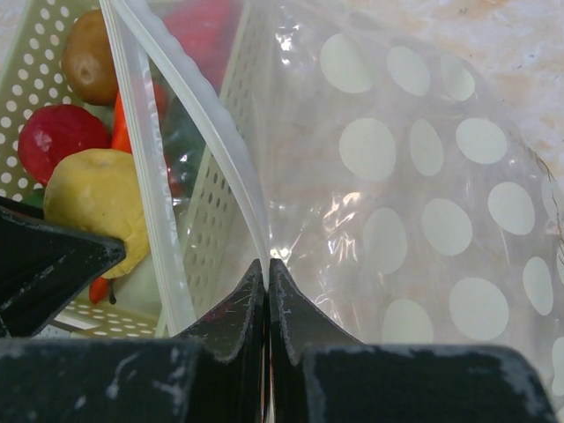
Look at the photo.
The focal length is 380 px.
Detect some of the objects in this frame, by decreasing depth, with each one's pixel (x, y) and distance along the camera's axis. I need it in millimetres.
1. brown kiwi: [87, 64], 330 mm
2. red apple: [51, 134], 303 mm
3. yellow potato: [96, 191], 226 mm

